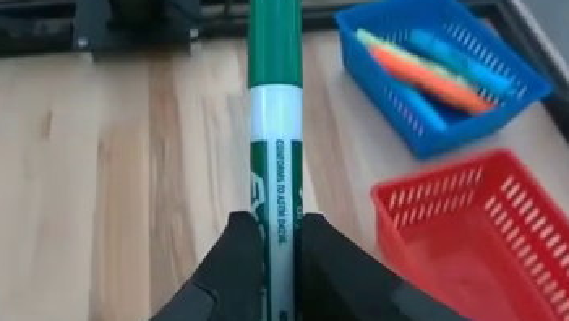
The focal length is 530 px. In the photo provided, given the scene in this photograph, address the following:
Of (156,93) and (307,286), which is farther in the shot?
(156,93)

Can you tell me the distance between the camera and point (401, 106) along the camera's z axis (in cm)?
44.4

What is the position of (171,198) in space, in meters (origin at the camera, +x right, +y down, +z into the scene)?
(-0.091, 0.030, 0.414)

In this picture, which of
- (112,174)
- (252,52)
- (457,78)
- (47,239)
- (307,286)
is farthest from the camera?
(457,78)

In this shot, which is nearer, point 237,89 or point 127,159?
point 127,159

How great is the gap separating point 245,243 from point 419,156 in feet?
1.238

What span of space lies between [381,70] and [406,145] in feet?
0.221

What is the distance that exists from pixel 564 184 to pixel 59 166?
0.414 metres

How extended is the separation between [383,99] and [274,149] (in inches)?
14.72

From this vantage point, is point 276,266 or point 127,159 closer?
point 276,266

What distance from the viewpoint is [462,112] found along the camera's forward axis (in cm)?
47.9

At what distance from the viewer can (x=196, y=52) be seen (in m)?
0.512

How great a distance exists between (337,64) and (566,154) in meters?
0.210

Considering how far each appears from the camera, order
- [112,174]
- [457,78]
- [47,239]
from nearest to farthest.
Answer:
[47,239] → [112,174] → [457,78]

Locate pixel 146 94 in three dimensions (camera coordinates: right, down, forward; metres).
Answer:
(-0.128, -0.061, 0.476)

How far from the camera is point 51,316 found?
351 millimetres

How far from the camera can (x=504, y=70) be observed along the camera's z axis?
0.464 metres

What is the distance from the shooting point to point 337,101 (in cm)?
48.7

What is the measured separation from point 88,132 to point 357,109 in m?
0.240

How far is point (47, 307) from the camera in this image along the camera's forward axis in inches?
13.94

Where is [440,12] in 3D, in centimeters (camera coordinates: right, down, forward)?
(14.7, -14.2, 51.5)

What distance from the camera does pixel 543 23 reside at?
195.3 centimetres

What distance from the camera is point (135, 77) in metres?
0.487
